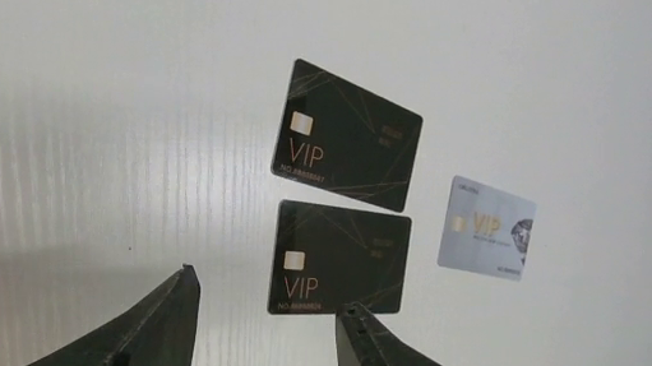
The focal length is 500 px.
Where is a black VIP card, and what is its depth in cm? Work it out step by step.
Pixel: (347, 142)
Edge pixels: (332, 191), (363, 89)
Apparent size = √((363 − 332)² + (191 − 89)²) = 107 px
True size ≈ 5.2 cm
Distance = focal length × true size ÷ apparent size = 500 × 5.2 ÷ 107 = 24.3 cm
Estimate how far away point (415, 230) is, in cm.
27.5
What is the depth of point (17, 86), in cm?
16.6
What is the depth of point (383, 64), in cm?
24.8
